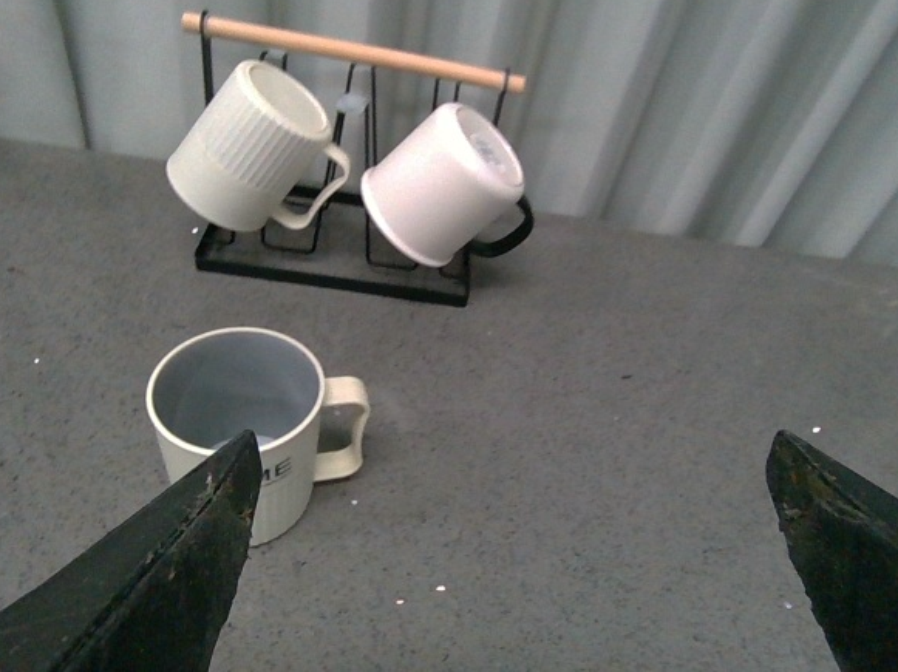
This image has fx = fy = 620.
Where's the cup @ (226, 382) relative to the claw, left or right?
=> The cup @ (226, 382) is positioned to the gripper's left.
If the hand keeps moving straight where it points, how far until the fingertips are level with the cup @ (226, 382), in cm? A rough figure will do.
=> In the pointing direction, the distance still to close between the jaws and the cup @ (226, 382) is 20 cm.
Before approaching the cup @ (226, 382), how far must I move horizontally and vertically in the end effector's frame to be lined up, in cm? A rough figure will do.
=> The alignment correction needed for the cup @ (226, 382) in the gripper's frame is 13 cm to the left and 14 cm down.
